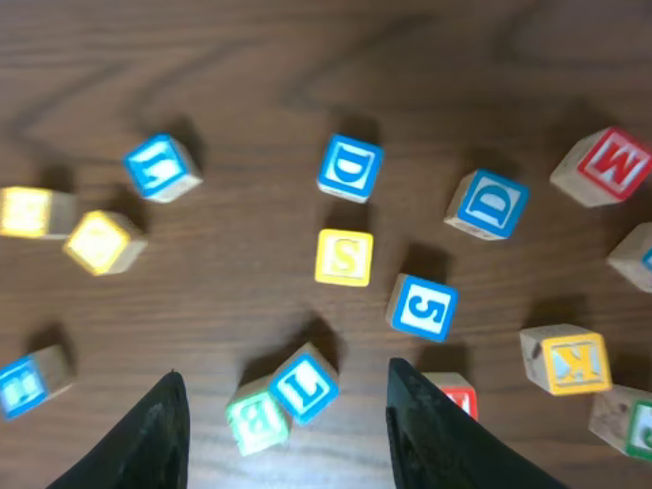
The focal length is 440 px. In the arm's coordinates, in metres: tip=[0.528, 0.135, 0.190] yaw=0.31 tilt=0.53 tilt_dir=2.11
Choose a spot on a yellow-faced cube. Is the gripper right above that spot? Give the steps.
Yellow-faced cube: pixel (342, 265)
Spot straight below the gripper: (314, 322)
Offset right in the picture ≈ 0.018 m
Offset up in the picture ≈ 0.035 m
Picture right, in the arm's axes = (cos(yaw), sin(yaw)) = (cos(0.31), sin(0.31)) = (0.952, 0.305)
Picture up, in the arm's axes = (-sin(yaw), cos(yaw)) = (-0.305, 0.952)
Move = offset right * picture right + offset up * picture up = 0.018 * (0.952, 0.305) + 0.035 * (-0.305, 0.952) = (0.006, 0.039) m
Goal = tip + move = (0.528, 0.135) + (0.006, 0.039) = (0.534, 0.174) m
Length of the move = sqrt(0.006^2 + 0.039^2) = 0.039 m
Lined up (within 0.02 m)? 0.039 >= 0.02, so no
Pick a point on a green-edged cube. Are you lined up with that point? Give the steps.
Green-edged cube: pixel (258, 420)
Spot straight below the gripper: (314, 322)
Offset right in the picture ≈ -0.031 m
Offset up in the picture ≈ -0.054 m
Picture right, in the arm's axes = (cos(yaw), sin(yaw)) = (cos(0.31), sin(0.31)) = (0.952, 0.305)
Picture up, in the arm's axes = (-sin(yaw), cos(yaw)) = (-0.305, 0.952)
Move = offset right * picture right + offset up * picture up = -0.031 * (0.952, 0.305) + (-0.054) * (-0.305, 0.952) = (-0.013, -0.061) m
Goal = tip + move = (0.528, 0.135) + (-0.013, -0.061) = (0.515, 0.074) m
Length of the move = sqrt((-0.013)^2 + (-0.061)^2) = 0.062 m
Lined up (within 0.02 m)? 0.062 >= 0.02, so no
